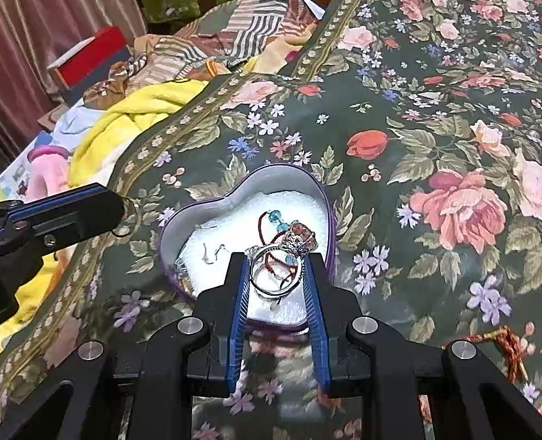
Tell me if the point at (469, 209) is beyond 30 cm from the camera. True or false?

false

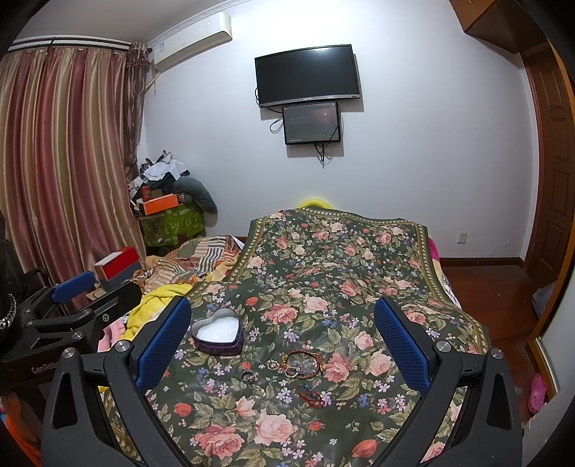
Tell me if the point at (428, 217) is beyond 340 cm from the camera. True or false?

false

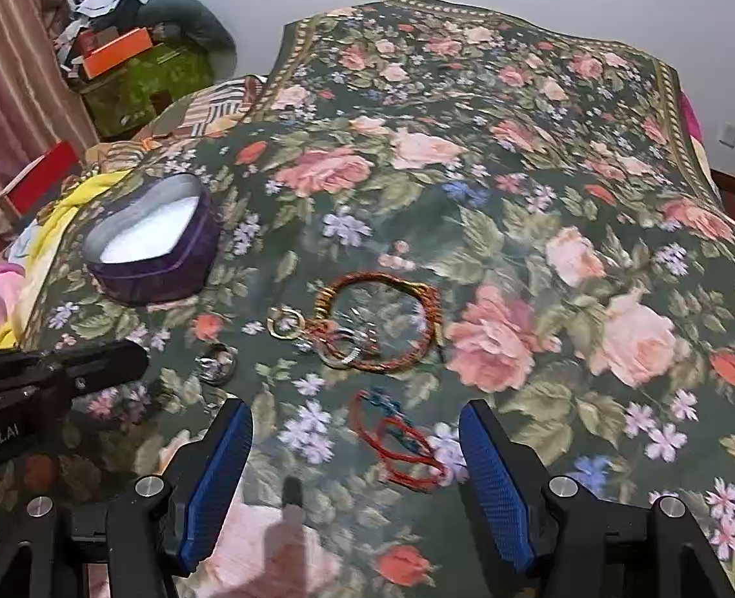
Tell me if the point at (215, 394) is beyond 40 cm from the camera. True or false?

false

